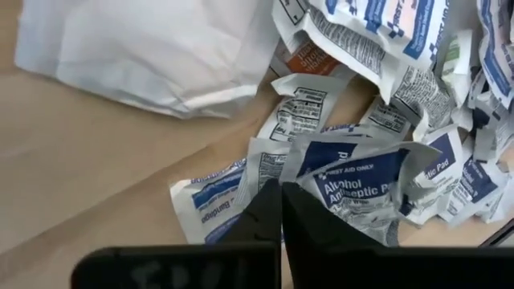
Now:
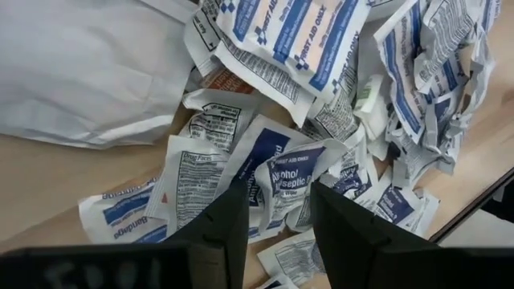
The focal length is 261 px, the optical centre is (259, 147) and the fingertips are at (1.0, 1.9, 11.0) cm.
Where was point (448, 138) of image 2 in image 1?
out of view
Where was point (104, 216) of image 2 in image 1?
[192, 200]
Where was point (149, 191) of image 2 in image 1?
[232, 176]
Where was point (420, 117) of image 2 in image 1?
[511, 77]
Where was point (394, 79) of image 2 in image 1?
[488, 32]
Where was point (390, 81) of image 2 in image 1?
[481, 35]
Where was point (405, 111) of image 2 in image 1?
[493, 71]
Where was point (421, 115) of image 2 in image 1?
[512, 74]
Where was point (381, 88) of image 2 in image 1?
[472, 45]
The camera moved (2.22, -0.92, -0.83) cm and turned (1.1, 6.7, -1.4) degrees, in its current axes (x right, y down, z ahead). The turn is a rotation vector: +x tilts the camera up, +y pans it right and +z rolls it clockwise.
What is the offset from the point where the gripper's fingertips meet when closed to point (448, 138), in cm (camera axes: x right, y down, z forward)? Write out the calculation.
Match in image 1: out of view, so can't triangulate
Depth ≈ 16.0 cm
Right of the camera ≈ 11.8 cm
Down from the camera ≈ -0.5 cm
Offset = (right, down, depth) - fingertips = (11.8, -0.5, 16.0) - (1.0, 1.9, 11.0) = (10.8, -2.4, 5.0) cm
Between the fingers? no
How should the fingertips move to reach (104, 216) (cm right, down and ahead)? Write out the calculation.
Match in image 1: (192, 200)
Lens distortion: small
Corrected for the turn = (192, 200) rotated by (-1.1, -6.7, 1.4) degrees = (157, 205)
Parallax in x = 157 - 104 = 53 px
Pixels from centre = 157 - 259 = -102 px
Depth = (focal length · move right - pixels from centre · move ahead) / parallax = (261 · 2.22 - (-102) · (-0.83)) / 53 = (579.42 - 84.66) / 53 = 494.76 / 53 = 9.3 cm
Right of the camera = (x - centre x) · depth / focal length = (104 - 259) · 9.3 / 261 = -5.5 cm
Down from the camera = (y - centre y) · depth / focal length = (216 - 147) · 9.3 / 261 = 2.5 cm
Offset = (right, down, depth) - fingertips = (-5.5, 2.5, 9.3) - (1.0, 1.9, 11.0) = (-6.5, 0.6, -1.7) cm
Between the fingers? no
